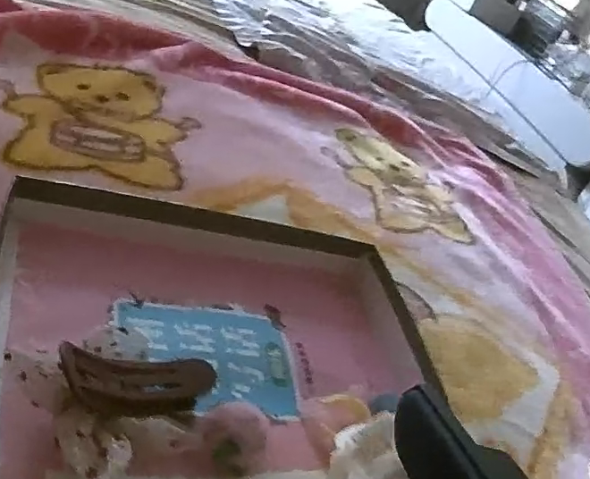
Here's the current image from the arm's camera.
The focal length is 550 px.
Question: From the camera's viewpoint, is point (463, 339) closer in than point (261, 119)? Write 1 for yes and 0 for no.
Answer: 1

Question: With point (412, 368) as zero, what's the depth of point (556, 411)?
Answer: about 9.1 centimetres

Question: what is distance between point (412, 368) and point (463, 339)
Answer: about 12.5 centimetres

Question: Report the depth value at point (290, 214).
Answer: about 51.5 centimetres

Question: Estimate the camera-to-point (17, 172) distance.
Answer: about 38.5 centimetres

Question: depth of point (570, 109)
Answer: about 174.9 centimetres

